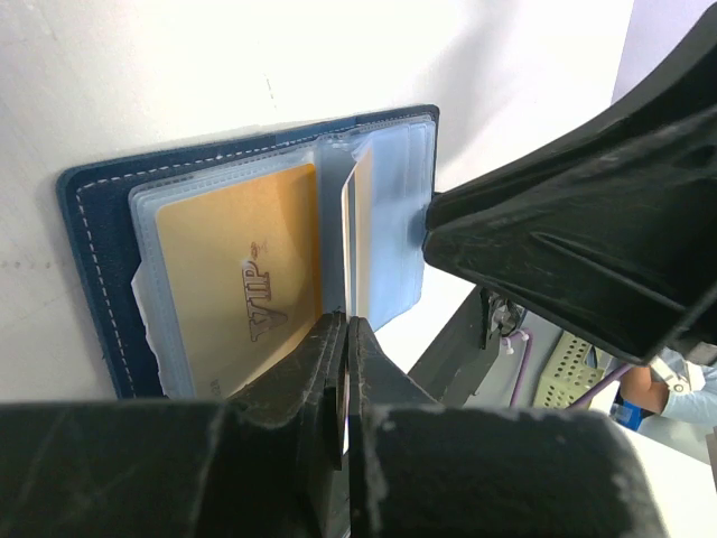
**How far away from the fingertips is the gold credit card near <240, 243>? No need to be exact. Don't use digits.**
forty-six millimetres

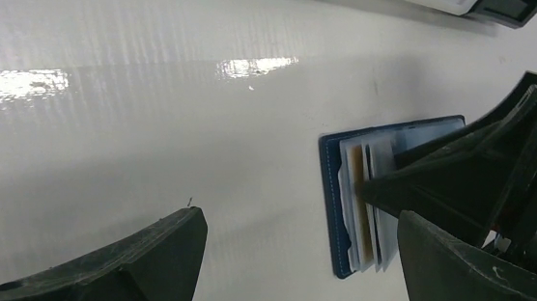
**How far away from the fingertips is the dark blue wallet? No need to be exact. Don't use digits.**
two hundred thirty millimetres

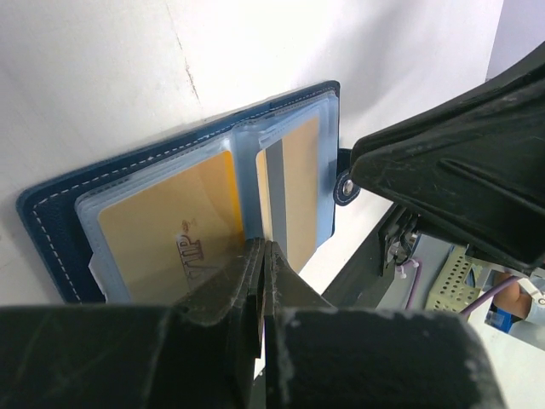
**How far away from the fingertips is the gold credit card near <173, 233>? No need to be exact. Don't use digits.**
forty-five millimetres

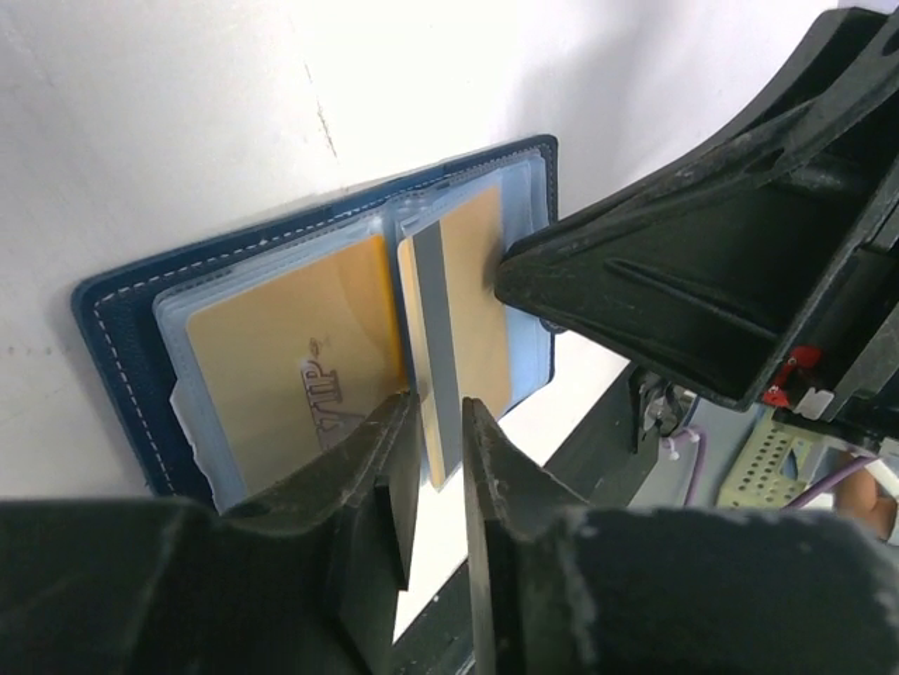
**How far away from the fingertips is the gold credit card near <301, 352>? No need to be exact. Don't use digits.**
thirty-nine millimetres

